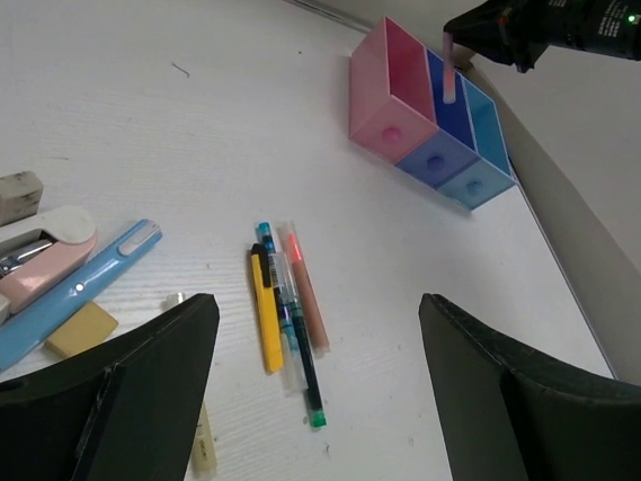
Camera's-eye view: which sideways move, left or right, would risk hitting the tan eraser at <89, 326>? left
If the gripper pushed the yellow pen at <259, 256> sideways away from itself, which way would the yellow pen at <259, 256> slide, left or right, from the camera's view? left
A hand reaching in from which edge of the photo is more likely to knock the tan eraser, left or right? left
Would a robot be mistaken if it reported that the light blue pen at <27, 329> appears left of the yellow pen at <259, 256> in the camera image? no
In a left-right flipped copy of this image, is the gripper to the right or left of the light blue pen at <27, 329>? left
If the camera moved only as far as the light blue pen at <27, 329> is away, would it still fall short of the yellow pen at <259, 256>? yes
